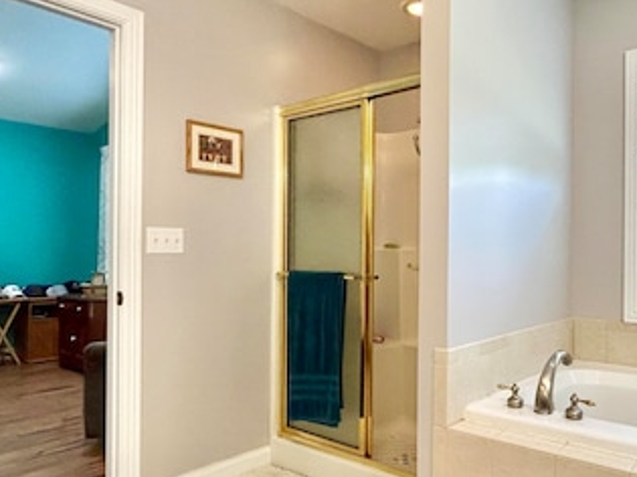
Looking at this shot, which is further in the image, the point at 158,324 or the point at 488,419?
the point at 158,324

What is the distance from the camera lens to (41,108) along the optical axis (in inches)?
225

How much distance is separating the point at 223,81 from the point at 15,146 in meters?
4.45

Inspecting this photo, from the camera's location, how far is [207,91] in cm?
251

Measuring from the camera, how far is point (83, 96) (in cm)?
527

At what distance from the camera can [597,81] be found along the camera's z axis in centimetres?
222

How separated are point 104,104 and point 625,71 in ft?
16.1

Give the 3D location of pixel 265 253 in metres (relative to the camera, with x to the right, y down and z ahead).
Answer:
(-0.22, 0.09, 2.73)

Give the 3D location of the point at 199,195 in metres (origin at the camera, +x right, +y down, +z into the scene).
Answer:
(-0.49, -0.20, 2.48)

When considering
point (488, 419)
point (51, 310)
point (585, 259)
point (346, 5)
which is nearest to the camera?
point (488, 419)

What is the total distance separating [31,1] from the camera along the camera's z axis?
212 centimetres

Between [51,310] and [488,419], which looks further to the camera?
[51,310]

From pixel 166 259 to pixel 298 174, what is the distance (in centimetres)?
80

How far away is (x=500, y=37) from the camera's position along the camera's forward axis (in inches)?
70.6

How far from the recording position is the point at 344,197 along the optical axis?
8.17 feet

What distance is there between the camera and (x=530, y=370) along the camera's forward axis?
6.29 ft

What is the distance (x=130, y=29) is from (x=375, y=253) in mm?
1391

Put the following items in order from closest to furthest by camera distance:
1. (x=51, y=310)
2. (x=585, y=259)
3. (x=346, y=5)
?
(x=585, y=259) < (x=346, y=5) < (x=51, y=310)

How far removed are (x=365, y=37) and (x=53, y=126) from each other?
453cm

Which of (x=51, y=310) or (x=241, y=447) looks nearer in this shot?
(x=241, y=447)

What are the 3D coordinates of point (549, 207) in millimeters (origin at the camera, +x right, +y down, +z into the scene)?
(1106, -150, 2094)

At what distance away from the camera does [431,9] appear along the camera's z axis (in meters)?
1.64

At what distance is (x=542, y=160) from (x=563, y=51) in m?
0.63
